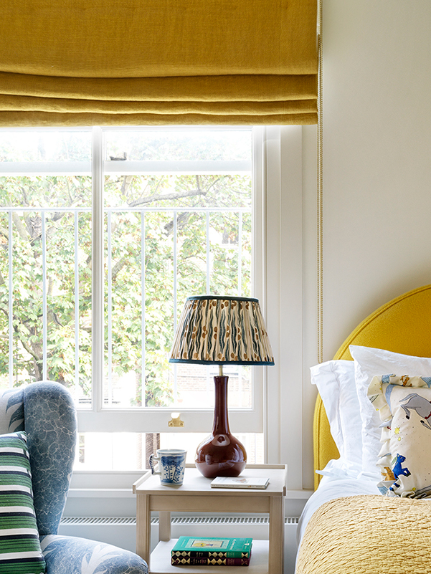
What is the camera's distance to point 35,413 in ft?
6.04

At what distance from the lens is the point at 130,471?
2.21 m

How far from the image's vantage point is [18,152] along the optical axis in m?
2.42

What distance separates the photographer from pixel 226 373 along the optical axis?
2.31 metres

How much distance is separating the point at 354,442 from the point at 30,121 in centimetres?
161

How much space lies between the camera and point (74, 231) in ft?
7.81

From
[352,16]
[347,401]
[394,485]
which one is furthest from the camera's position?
[352,16]

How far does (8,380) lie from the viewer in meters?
2.36

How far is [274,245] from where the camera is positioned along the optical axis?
2.21m

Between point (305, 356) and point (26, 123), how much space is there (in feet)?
4.34

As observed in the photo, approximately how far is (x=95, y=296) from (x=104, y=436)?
551 mm

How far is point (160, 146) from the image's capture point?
7.76 feet

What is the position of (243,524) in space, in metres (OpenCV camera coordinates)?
(0.10, 0.85, 2.08)

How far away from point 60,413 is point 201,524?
0.69 m

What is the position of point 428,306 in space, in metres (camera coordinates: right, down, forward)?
(0.74, 0.07, 2.04)

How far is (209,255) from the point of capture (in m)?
2.32

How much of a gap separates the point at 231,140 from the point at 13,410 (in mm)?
1260

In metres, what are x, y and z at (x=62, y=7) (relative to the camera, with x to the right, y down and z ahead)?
(-0.53, -0.98, 2.23)

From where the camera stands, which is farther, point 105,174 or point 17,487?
point 105,174

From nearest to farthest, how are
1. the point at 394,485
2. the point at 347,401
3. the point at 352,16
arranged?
the point at 394,485, the point at 347,401, the point at 352,16

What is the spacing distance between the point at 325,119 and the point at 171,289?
852 mm

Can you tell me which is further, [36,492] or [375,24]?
[375,24]

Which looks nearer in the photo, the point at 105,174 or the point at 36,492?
the point at 36,492
